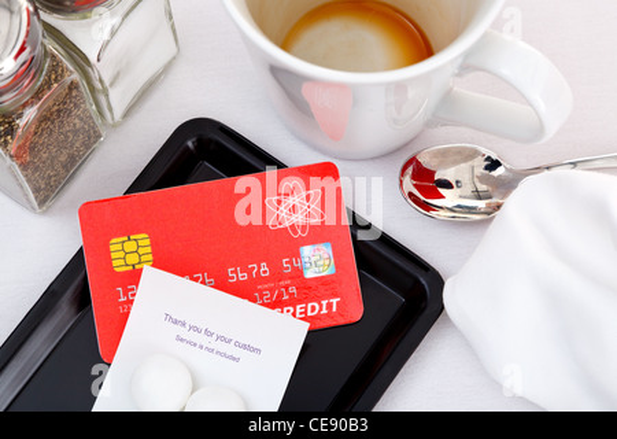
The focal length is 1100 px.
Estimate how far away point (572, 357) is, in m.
0.341
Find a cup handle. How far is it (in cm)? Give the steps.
Location: (520, 77)
Edges: (453, 88), (572, 98)
Size in the image = √((572 - 453)² + (98 - 88)²) = 119 px
True size ≈ 3.5 cm
Depth = focal length × true size / size in the image = 1100 × 3.5 / 119 = 32.4 cm
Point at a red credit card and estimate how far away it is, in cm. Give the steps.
Location: (228, 246)
Edges: (85, 251), (351, 243)
Size in the image = √((351 - 85)² + (251 - 243)²) = 266 px
True size ≈ 8.7 cm
Depth = focal length × true size / size in the image = 1100 × 8.7 / 266 = 36.0 cm
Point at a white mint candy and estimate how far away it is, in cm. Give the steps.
Location: (215, 401)
Edges: (188, 401), (243, 401)
Size in the image = 243 - 188 = 55 px
True size ≈ 1.7 cm
Depth = focal length × true size / size in the image = 1100 × 1.7 / 55 = 34.0 cm
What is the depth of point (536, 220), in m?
0.346
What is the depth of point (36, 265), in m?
0.363
